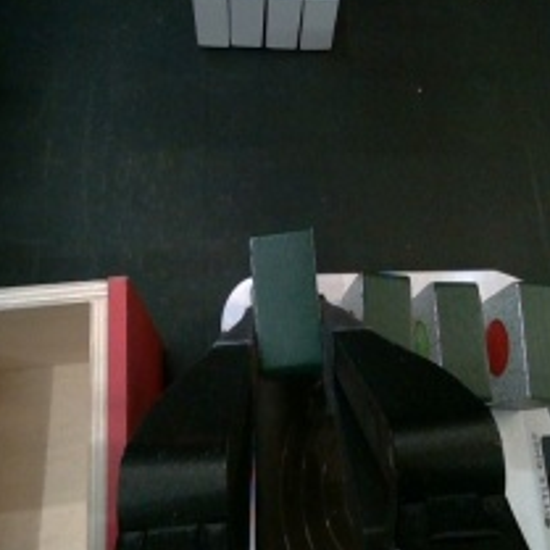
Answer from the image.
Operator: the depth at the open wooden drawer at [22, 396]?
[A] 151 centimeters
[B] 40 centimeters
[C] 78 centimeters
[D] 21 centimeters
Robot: D
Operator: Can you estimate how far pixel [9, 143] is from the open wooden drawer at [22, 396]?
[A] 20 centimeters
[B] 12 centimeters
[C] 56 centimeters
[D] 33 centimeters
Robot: B
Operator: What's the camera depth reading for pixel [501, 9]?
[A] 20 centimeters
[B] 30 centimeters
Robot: B
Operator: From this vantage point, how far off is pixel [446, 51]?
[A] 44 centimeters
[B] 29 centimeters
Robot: B
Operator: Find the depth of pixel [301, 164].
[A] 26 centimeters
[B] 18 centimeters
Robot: A
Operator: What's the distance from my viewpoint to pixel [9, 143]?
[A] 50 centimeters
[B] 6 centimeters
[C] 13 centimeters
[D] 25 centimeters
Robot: D
